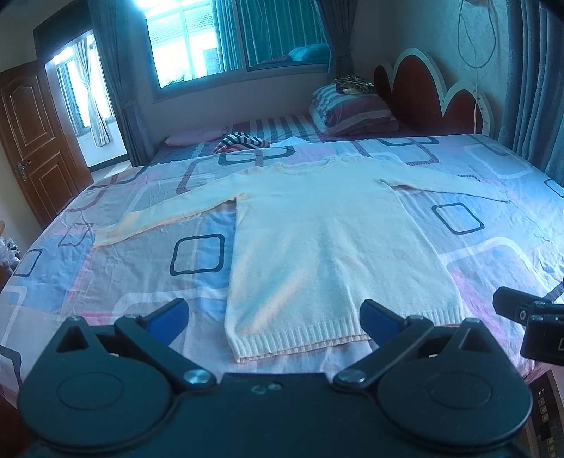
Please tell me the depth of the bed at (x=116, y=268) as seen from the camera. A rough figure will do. approximately 0.5 m
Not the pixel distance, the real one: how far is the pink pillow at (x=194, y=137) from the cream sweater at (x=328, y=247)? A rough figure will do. approximately 1.8 m
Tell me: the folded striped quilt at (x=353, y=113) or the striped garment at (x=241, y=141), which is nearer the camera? the striped garment
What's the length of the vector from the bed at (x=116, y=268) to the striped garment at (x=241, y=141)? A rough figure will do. approximately 1.0 m
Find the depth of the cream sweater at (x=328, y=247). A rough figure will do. approximately 0.5 m
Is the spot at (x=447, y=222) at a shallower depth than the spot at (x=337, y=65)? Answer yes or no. yes
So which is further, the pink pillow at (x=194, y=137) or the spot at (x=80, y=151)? the spot at (x=80, y=151)
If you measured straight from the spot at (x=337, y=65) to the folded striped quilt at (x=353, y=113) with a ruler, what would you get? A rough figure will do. approximately 0.7 m
